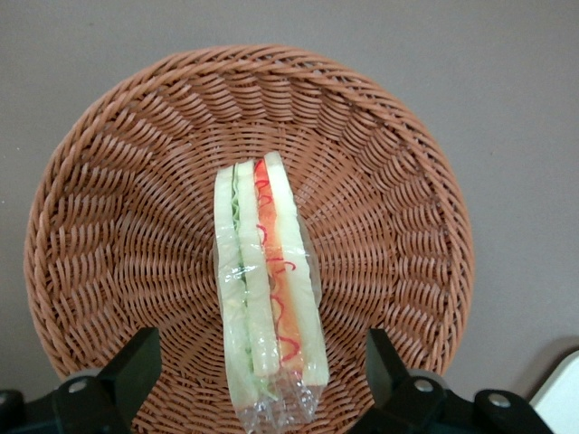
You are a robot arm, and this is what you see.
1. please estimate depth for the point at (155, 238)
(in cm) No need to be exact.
about 27 cm
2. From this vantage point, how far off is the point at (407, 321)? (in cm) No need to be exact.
about 26 cm
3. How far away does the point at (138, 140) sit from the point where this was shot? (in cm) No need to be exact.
about 24 cm
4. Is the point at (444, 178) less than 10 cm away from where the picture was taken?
no
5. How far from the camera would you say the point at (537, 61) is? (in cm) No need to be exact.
about 27 cm
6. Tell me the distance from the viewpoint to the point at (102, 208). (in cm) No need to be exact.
about 25 cm
